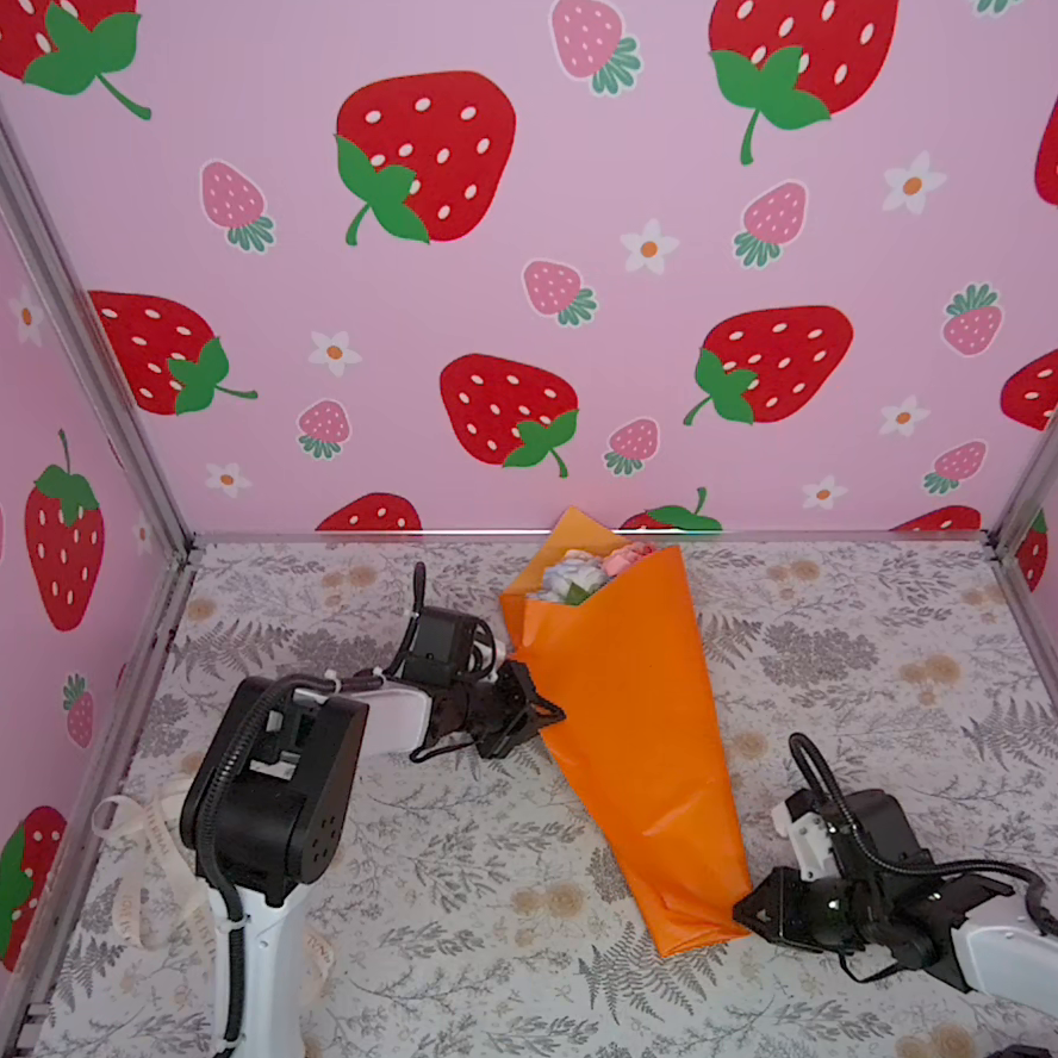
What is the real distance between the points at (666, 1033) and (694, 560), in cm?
62.2
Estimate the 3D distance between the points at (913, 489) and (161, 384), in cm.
101.1
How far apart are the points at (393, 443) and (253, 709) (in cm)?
64.0
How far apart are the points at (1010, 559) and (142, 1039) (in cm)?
125.9
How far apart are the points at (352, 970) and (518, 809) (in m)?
0.24
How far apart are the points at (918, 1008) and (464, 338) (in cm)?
87.3
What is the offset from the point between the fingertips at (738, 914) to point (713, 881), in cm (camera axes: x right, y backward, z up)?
-2.1, -2.3, 2.7
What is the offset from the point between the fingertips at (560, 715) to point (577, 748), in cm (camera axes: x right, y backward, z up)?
1.8, 3.9, -3.4
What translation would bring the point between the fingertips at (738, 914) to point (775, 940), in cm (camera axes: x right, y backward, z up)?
1.2, 9.8, 0.9
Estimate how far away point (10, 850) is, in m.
0.90
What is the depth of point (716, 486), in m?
1.22
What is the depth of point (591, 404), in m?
1.12
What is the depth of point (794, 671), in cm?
110.1
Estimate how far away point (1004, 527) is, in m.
1.26
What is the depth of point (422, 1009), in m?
0.84
